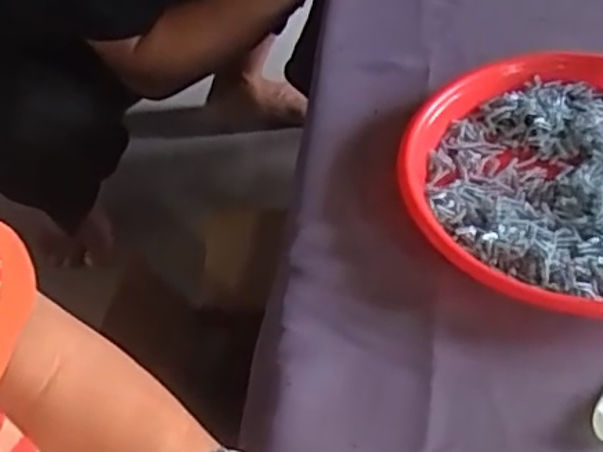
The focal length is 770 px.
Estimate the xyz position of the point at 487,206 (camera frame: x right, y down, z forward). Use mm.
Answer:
(122, -13, 501)

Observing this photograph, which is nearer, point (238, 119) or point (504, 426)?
point (504, 426)

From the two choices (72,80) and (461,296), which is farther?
(72,80)

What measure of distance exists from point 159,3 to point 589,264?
0.497 m

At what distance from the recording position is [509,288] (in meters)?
0.447

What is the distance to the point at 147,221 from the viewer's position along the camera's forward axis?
1134 millimetres

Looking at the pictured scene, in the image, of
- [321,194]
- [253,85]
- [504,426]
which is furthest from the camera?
[253,85]

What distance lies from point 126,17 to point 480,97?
15.07 inches

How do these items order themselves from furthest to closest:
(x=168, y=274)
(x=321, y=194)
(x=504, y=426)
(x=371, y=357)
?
(x=168, y=274)
(x=321, y=194)
(x=371, y=357)
(x=504, y=426)

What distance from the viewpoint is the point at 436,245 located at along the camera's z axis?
1.551 feet

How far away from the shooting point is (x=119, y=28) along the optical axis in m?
0.781

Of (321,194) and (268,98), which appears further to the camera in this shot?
(268,98)

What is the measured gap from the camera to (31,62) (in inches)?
34.08

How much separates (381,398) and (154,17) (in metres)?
0.487

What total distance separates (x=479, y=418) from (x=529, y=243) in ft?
0.389

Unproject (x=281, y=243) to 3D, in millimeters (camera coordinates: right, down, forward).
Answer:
(-21, 20, 857)

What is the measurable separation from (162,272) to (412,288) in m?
0.631

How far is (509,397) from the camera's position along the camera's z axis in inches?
16.64

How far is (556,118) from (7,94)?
0.659 meters

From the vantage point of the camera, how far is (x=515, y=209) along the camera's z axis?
0.496 metres

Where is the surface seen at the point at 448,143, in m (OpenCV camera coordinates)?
(0.107, -0.060, 0.557)

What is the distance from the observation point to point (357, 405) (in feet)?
1.429

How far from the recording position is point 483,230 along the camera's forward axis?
48.5 centimetres
